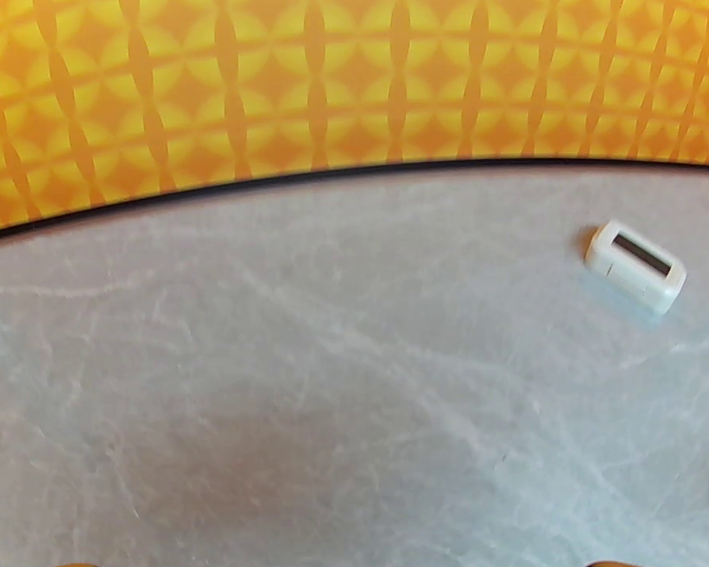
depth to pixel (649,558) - 25.4 centimeters
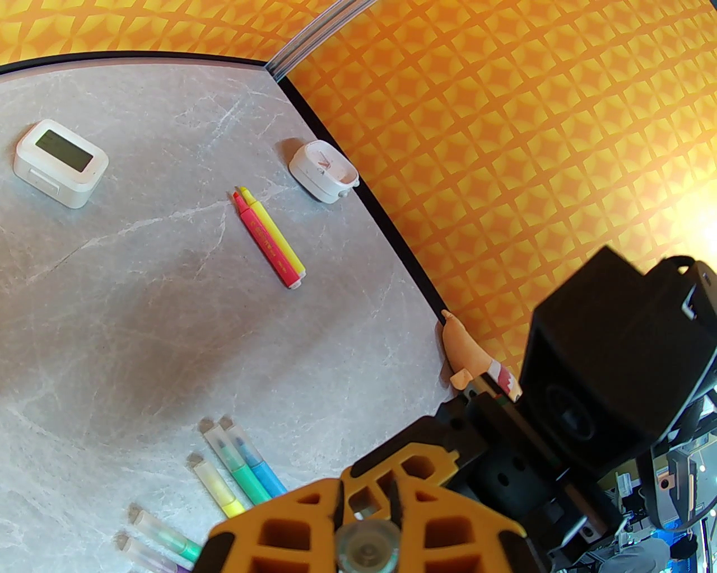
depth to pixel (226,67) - 47.9 centimeters
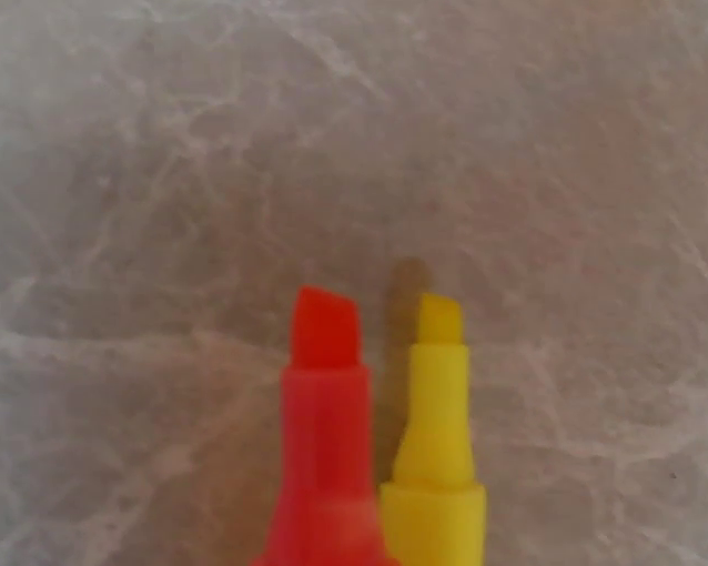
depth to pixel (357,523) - 6.4 centimeters
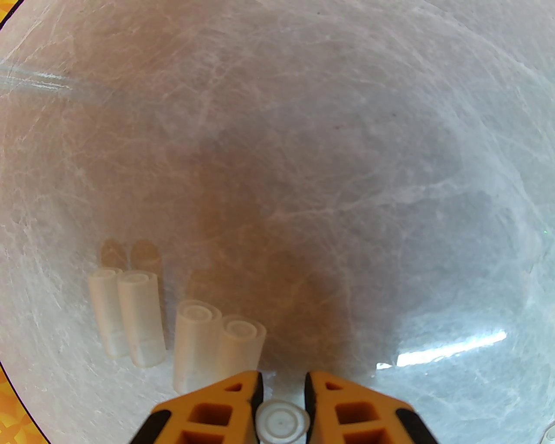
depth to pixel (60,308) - 12.0 centimeters
